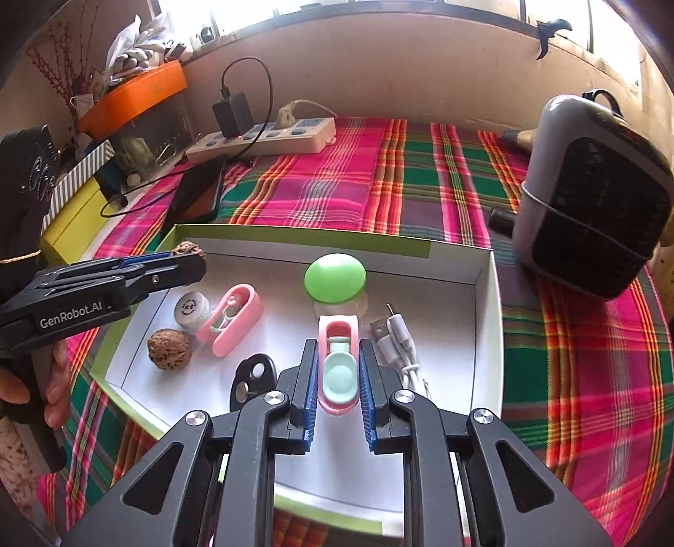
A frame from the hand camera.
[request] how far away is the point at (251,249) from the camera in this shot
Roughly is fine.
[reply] 0.19 m
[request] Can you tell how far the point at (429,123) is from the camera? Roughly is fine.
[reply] 0.33 m
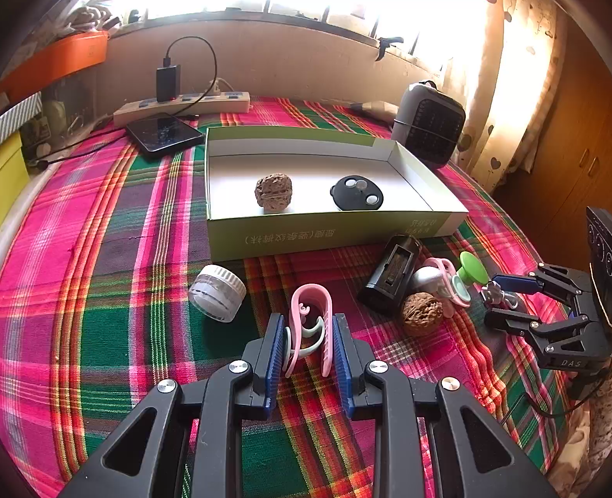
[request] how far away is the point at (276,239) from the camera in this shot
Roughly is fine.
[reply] 0.15 m
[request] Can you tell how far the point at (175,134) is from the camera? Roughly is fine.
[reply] 0.24 m
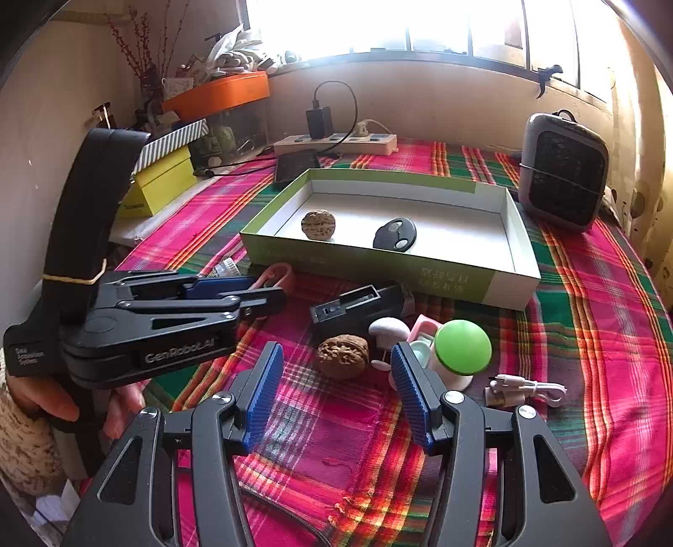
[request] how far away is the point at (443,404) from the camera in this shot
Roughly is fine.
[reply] 0.07 m
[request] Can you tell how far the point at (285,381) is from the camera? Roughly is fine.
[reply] 0.15 m
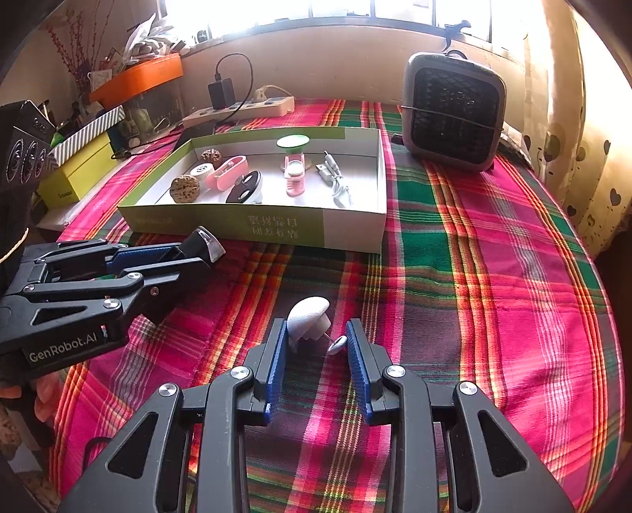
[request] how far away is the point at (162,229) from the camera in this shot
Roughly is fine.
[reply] 0.19 m
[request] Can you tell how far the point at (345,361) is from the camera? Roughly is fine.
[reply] 0.12 m
